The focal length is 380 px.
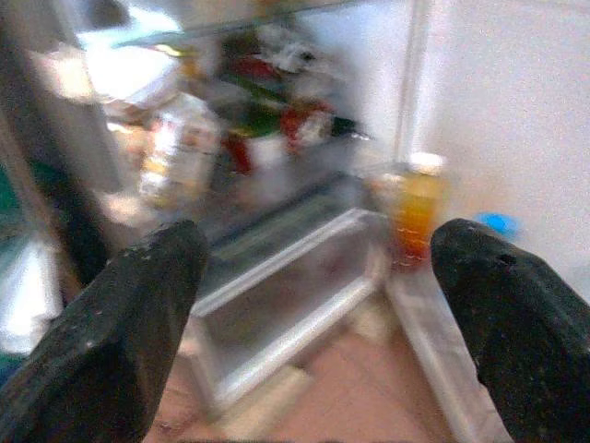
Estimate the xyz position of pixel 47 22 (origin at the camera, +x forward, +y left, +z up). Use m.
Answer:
(0.308, 0.205, 0.164)

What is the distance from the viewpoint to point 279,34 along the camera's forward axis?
0.76 m

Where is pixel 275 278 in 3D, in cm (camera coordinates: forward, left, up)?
(71.4, 4.4, -10.4)

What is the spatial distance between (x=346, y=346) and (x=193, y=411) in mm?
384

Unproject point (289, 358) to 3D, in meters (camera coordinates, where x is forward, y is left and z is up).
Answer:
(0.867, 0.021, -0.310)

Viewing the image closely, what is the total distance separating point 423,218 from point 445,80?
0.23 metres

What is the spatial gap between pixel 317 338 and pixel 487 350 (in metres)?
0.87

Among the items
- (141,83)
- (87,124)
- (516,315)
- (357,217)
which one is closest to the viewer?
(516,315)

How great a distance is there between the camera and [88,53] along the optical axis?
0.33 metres

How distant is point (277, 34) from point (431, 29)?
1.041 ft

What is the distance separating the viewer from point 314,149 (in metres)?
0.79

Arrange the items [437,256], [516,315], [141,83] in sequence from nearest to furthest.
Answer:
[516,315] < [437,256] < [141,83]

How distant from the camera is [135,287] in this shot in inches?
2.54

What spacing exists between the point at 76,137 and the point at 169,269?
0.36 metres

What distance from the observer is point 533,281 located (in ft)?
0.22

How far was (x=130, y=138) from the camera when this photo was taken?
0.60m

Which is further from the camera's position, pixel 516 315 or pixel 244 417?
pixel 244 417

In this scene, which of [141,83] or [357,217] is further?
[357,217]

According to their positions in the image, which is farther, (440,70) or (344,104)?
(344,104)

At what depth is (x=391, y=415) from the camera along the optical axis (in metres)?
0.83

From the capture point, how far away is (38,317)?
523 mm

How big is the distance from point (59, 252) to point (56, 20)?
40.0 centimetres

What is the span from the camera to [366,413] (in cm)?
83.8
